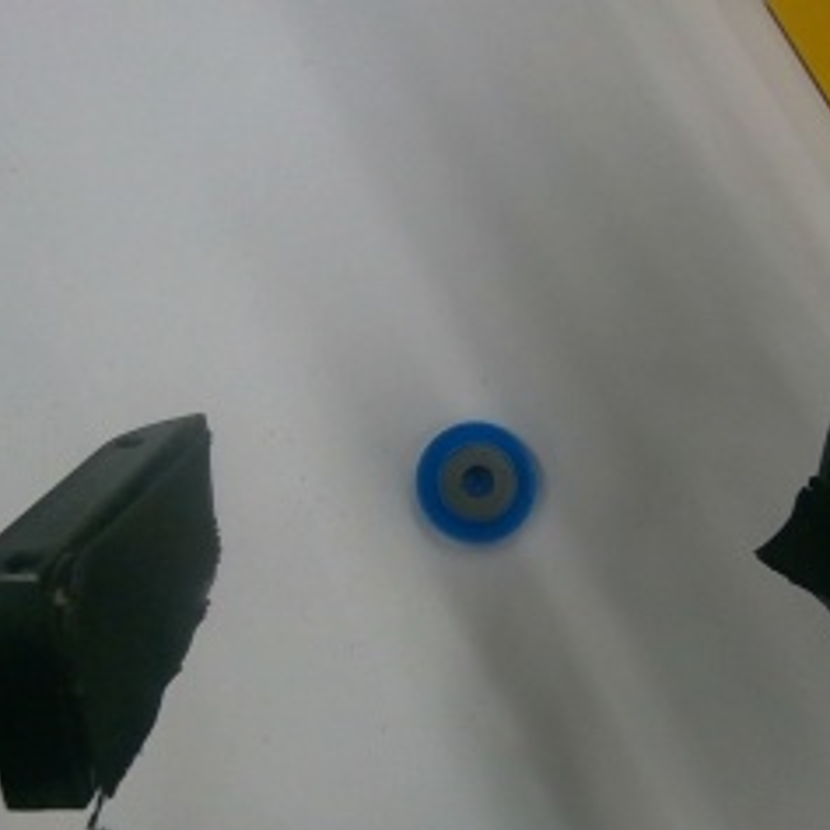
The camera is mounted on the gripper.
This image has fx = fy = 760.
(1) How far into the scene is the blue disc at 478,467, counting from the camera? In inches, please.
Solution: 7.3 in
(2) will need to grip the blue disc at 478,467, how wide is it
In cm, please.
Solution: 2.9 cm
